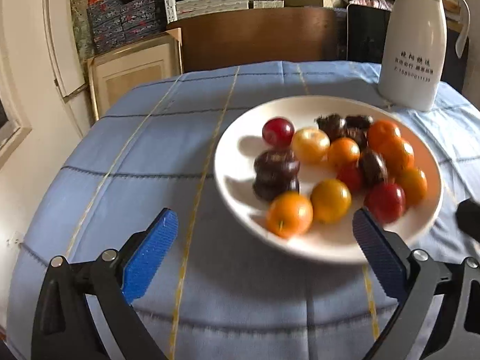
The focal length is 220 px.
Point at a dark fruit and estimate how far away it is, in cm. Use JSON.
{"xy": [276, 174], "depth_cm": 18.2}
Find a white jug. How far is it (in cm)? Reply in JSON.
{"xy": [413, 39], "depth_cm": 28.6}
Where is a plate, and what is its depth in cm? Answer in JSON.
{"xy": [233, 186], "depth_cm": 20.3}
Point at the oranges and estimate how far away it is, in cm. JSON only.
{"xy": [395, 148], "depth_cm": 19.5}
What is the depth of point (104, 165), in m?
0.27
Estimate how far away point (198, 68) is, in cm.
105.4
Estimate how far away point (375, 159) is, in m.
0.19
